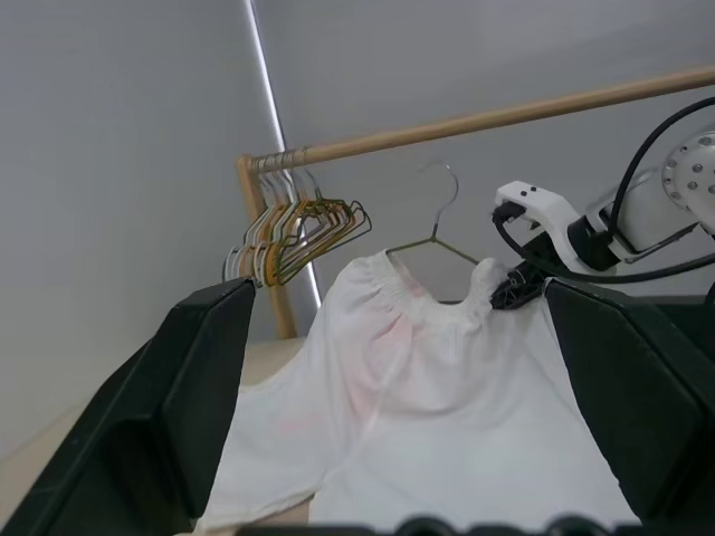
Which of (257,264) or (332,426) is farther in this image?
(257,264)

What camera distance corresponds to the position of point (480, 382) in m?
0.501

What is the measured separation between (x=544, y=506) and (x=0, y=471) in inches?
24.30

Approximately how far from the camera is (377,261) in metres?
0.597

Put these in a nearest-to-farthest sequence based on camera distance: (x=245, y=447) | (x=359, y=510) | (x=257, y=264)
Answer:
(x=359, y=510) → (x=245, y=447) → (x=257, y=264)

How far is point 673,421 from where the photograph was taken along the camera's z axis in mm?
63

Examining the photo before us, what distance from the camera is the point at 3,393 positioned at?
1.820 feet

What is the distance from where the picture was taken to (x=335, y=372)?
1.901ft

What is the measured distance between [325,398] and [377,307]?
0.131 metres

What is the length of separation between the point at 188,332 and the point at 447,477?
1.246 ft

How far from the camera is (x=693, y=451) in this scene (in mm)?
61

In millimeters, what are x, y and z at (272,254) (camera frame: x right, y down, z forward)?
(-125, -23, 647)

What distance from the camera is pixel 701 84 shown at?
51.4 cm

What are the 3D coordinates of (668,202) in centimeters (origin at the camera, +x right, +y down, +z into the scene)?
(24.5, -5.3, 34.0)

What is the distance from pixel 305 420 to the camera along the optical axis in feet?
1.687

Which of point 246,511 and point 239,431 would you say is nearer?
point 246,511

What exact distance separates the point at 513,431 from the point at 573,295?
38.0cm

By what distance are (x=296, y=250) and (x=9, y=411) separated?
0.436 meters

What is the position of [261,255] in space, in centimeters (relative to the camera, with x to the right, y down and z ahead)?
(-14.0, -2.2, 64.8)

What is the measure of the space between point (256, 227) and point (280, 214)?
0.150 ft

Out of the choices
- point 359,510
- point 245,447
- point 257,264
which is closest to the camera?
point 359,510

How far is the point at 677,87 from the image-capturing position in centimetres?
52.8

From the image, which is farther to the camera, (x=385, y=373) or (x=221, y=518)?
(x=385, y=373)
